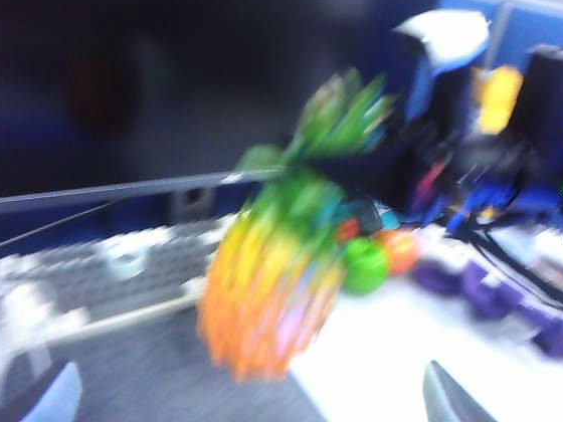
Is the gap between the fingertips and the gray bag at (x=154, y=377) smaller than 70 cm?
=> Yes.
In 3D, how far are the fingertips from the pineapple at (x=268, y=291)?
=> That's about 22.0 cm.
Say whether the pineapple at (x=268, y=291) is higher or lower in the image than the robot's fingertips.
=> The pineapple at (x=268, y=291) is higher in the image.
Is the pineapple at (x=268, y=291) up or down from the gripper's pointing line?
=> You'd move down.
